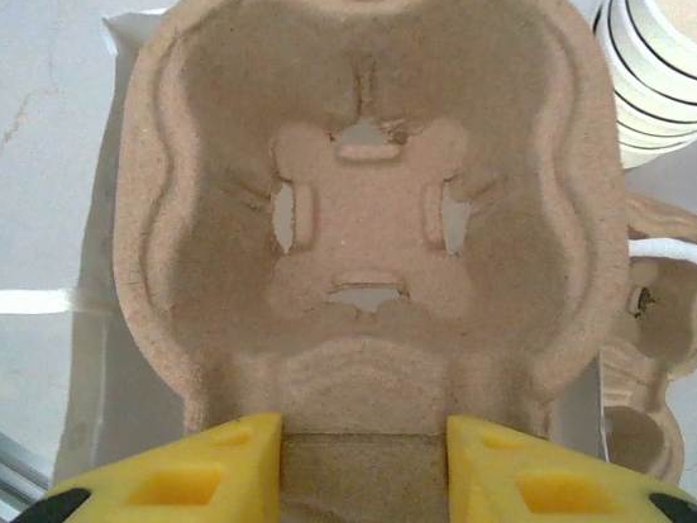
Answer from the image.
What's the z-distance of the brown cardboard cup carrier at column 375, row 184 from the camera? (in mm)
About 128 millimetres from the camera.
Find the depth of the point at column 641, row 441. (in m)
About 0.282 metres from the camera.
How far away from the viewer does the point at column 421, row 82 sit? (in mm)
It's about 118 millimetres away.
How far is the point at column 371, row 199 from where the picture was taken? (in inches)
5.0 inches from the camera.
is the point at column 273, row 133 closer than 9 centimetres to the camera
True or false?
False
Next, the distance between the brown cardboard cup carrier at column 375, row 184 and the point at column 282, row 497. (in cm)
I get 7.6 centimetres.
